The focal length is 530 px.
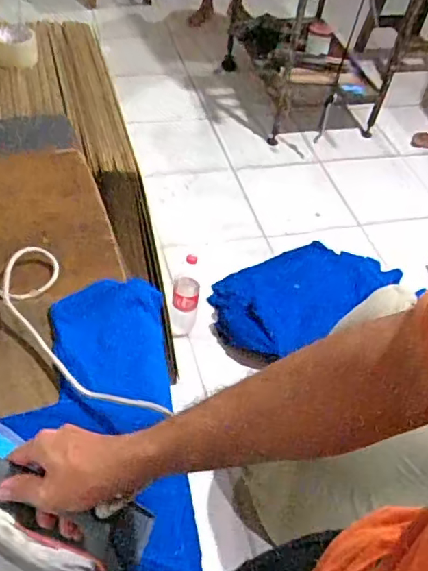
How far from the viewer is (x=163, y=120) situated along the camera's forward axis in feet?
8.418

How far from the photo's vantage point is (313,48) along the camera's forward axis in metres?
2.686

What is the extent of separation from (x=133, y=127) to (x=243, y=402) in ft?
7.672

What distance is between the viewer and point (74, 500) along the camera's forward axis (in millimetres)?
427

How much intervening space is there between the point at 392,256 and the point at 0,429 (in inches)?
72.59

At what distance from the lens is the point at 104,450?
433mm

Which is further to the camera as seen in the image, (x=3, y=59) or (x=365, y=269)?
(x=365, y=269)

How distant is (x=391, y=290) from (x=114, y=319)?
29.16 inches

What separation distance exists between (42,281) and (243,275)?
4.055 ft

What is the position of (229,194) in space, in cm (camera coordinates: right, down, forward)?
(6.0, -35.7, 211.1)

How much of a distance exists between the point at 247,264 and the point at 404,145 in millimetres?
1172

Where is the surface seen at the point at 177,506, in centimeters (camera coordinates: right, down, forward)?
(-4.0, 23.6, 56.6)

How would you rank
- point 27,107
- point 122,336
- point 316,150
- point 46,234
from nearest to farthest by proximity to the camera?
point 122,336 → point 46,234 → point 27,107 → point 316,150

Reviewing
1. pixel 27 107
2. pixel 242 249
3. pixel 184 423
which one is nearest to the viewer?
pixel 184 423

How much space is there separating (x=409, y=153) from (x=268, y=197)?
0.829 meters

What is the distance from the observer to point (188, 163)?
9.131 ft

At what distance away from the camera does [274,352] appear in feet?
5.517

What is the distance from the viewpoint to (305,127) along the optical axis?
2.487 metres

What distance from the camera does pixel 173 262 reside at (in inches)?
78.48

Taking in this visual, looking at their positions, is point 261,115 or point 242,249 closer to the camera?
point 242,249

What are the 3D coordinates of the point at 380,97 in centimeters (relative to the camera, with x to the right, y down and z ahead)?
(77.9, -88.1, 257.7)

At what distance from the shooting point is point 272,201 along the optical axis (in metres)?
2.156

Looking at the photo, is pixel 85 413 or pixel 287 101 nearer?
pixel 85 413
